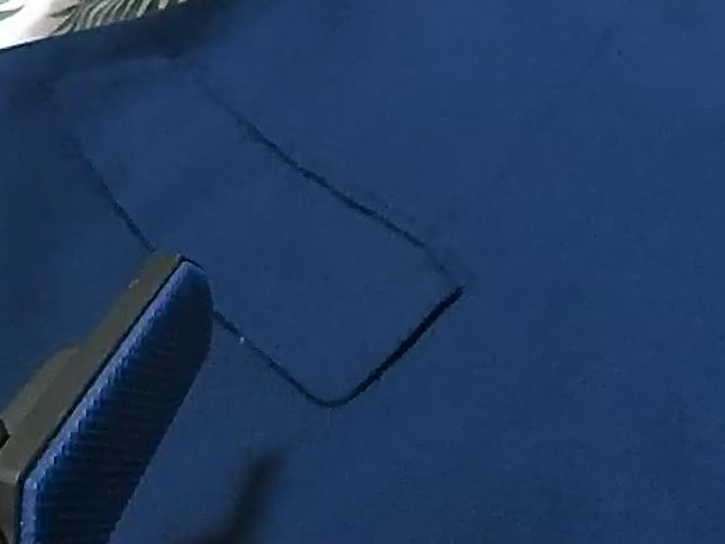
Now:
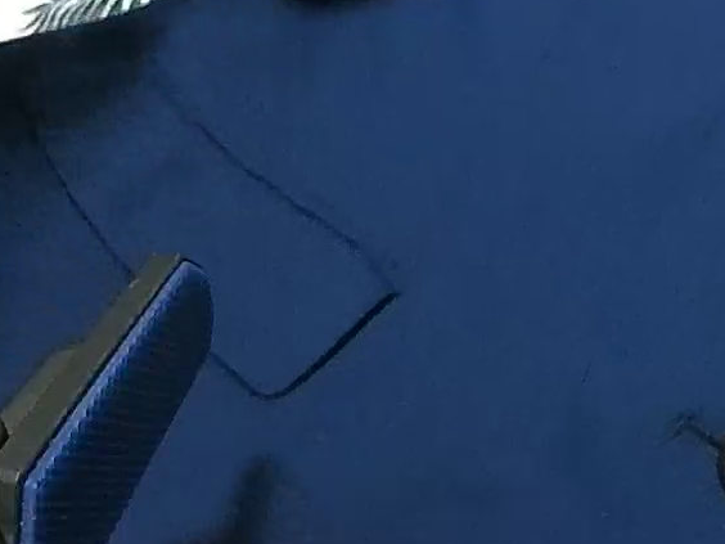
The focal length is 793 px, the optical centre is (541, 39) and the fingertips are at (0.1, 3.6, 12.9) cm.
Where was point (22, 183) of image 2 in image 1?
[58, 186]
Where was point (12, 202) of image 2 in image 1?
[46, 206]
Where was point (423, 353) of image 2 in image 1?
[494, 352]
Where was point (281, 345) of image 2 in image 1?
[340, 348]
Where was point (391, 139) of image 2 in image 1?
[448, 133]
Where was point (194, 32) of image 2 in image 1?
[236, 30]
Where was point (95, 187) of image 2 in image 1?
[137, 189]
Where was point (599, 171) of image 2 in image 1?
[667, 162]
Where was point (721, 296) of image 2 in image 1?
out of view
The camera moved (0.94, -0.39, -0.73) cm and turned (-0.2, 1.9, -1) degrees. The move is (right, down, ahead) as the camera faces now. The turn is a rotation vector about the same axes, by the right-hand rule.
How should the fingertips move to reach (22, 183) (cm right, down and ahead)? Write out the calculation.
In image 1: (58, 186)
Lens distortion: too large to triangulate
Estimated depth ≈ 18.5 cm
Right of the camera ≈ -14.5 cm
Down from the camera ≈ 4.0 cm
Offset = (right, down, depth) - fingertips = (-14.5, 4.0, 18.5) - (0.1, 3.6, 12.9) = (-14.6, 0.4, 5.6) cm
Between the fingers? no
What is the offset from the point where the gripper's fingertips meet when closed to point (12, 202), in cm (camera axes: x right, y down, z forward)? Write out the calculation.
In image 1: (46, 206)
Lens distortion: too large to triangulate
Estimated depth ≈ 18.0 cm
Right of the camera ≈ -14.6 cm
Down from the camera ≈ 4.5 cm
Offset = (right, down, depth) - fingertips = (-14.6, 4.5, 18.0) - (0.1, 3.6, 12.9) = (-14.7, 0.9, 5.1) cm
Between the fingers? no
